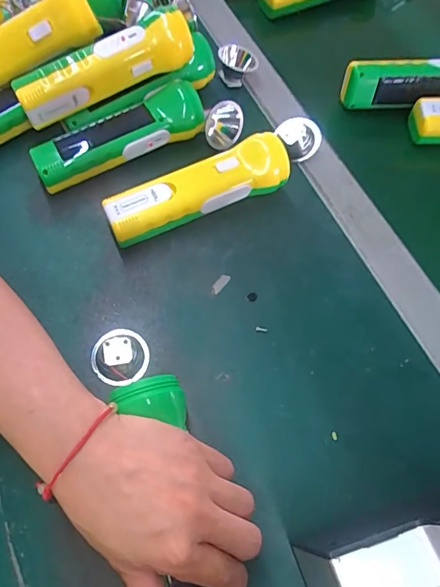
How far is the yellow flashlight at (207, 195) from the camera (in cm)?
38.2
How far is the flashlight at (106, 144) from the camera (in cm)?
41.4
